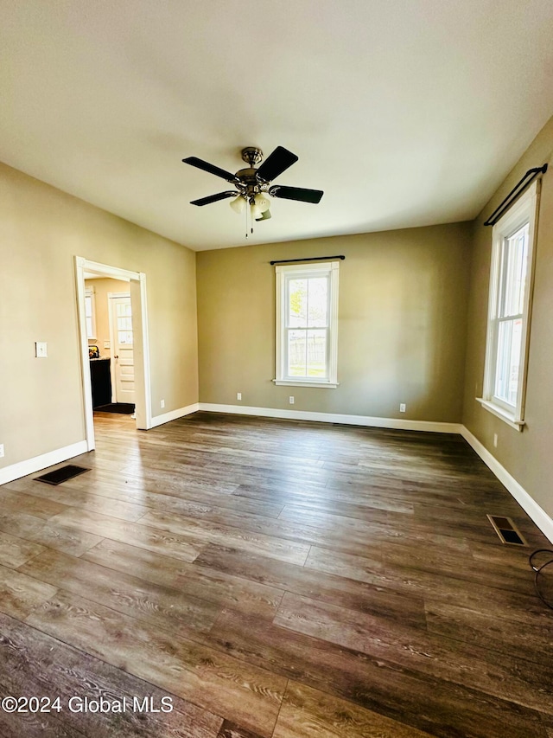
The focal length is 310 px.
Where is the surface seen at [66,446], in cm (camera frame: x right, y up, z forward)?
(-228, -85, 338)

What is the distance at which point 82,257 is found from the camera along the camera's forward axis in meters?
3.44

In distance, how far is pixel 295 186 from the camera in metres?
3.12

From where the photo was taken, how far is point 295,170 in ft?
9.18

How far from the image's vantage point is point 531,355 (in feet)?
7.83

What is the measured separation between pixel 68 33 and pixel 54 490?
3094 millimetres

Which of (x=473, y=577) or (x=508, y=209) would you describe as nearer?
(x=473, y=577)

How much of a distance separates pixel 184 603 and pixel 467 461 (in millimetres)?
3064

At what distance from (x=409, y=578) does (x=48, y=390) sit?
3.51m

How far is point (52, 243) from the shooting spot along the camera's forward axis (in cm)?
313

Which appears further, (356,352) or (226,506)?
(356,352)

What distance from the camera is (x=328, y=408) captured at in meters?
4.90

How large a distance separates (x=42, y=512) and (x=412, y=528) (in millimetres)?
2715

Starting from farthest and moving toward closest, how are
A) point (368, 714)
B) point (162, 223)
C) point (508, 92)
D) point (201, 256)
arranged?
point (201, 256), point (162, 223), point (508, 92), point (368, 714)

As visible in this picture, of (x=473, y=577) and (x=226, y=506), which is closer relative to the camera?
(x=473, y=577)

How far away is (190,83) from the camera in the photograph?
1.87m

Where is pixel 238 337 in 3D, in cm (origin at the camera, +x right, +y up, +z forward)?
(-66, 53, 534)

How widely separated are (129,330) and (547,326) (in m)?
6.09

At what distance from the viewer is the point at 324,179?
296cm

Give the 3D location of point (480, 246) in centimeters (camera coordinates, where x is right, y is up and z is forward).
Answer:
(243, 146, 370)

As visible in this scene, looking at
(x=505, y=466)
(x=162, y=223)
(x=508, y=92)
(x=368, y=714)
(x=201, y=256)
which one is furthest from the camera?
(x=201, y=256)

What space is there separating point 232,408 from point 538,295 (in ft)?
14.4

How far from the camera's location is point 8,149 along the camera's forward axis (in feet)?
8.13
